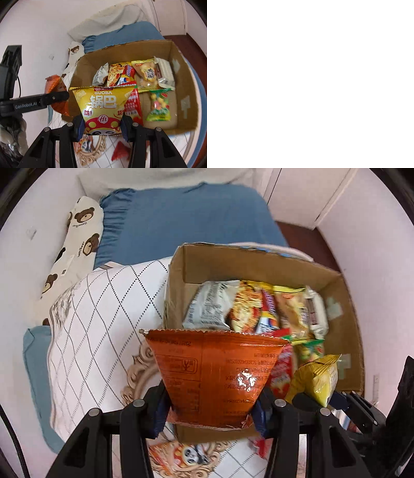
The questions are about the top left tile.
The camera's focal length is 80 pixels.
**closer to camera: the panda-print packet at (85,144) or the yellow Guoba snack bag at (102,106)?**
the yellow Guoba snack bag

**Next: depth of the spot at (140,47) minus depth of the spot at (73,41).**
-1065 millimetres

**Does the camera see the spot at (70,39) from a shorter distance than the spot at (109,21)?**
no

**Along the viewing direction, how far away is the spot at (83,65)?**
275 millimetres

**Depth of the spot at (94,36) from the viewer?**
1343 millimetres

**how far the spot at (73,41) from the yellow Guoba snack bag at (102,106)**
1554 millimetres

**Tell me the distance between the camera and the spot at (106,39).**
1108 millimetres

